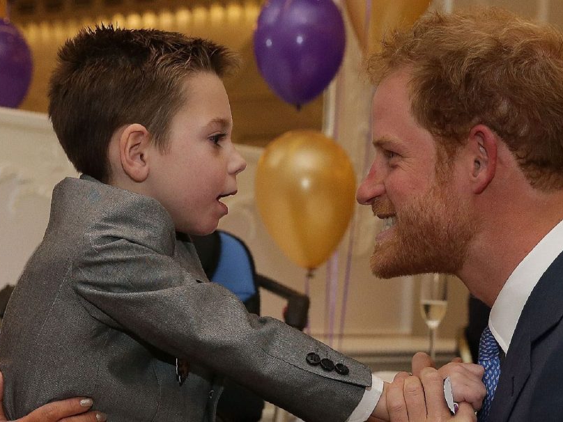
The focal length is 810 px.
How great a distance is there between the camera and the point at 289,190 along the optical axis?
104 inches

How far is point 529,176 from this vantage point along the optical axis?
46.0 inches

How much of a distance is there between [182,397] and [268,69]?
1638 millimetres

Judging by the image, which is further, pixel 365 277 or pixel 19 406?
pixel 365 277

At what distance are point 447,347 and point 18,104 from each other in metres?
2.30

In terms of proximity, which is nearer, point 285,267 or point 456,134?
point 456,134

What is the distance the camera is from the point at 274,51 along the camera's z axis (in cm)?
269

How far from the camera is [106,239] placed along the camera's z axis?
119 cm

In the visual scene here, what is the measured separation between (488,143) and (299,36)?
156 cm

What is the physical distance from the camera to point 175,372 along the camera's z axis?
1301 millimetres

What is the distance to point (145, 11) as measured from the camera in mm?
3981

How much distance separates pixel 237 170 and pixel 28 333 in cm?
43

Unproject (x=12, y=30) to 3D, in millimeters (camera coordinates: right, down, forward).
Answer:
(-927, -623, 2817)

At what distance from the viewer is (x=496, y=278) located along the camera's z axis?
1.21 meters

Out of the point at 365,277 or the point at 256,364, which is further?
the point at 365,277

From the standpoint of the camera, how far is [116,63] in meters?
1.37

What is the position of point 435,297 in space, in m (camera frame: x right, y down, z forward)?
(0.52, 0.29, 2.75)

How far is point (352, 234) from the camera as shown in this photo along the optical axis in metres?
3.74

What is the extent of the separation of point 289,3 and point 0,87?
1020 millimetres

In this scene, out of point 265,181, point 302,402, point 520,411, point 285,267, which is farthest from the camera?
point 285,267

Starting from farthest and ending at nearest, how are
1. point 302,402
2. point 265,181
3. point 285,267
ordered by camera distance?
point 285,267 > point 265,181 > point 302,402

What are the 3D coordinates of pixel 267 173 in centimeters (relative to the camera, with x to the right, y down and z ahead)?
(-5, -13, 270)

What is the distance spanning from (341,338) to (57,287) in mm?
2534
